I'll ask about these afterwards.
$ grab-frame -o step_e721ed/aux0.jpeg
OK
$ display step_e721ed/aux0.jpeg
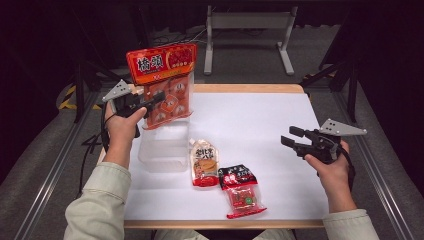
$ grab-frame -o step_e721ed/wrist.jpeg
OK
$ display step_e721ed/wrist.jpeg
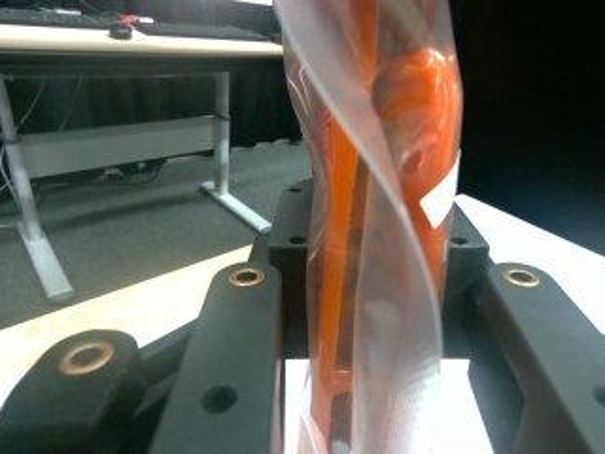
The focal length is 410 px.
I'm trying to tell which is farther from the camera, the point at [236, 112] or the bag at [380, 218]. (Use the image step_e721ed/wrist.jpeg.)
the point at [236, 112]
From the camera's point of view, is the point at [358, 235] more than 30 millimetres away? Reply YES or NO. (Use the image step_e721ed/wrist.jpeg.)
YES
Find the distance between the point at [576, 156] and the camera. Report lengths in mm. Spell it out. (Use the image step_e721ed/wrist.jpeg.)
six hundred fifty-four millimetres
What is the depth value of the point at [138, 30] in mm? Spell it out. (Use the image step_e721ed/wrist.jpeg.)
one thousand two hundred thirty-seven millimetres
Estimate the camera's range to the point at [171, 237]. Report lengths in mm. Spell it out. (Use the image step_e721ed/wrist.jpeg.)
one thousand six hundred eighty-nine millimetres
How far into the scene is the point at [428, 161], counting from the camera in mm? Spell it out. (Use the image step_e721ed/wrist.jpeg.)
seventy-one millimetres
